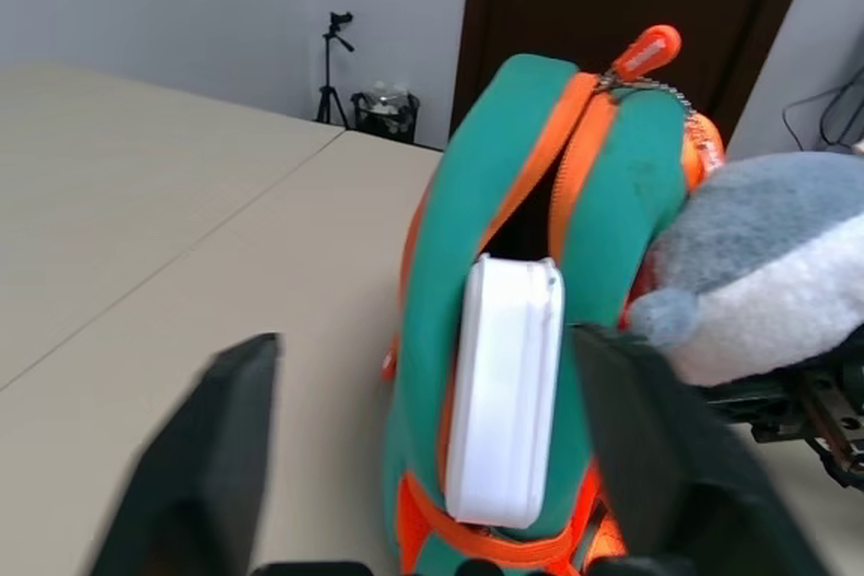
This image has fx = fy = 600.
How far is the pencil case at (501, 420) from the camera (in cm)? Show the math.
Actual size ≈ 8.7 cm
Edges: (490, 527), (518, 263)
Size in pixels = √((518 − 490)² + (527 − 263)²) = 265 px
Depth = focal length × actual size ÷ size in pixels = 600 × 8.7 ÷ 265 = 19.7 cm
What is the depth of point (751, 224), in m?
0.18
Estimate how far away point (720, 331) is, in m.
0.18
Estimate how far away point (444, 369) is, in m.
0.21
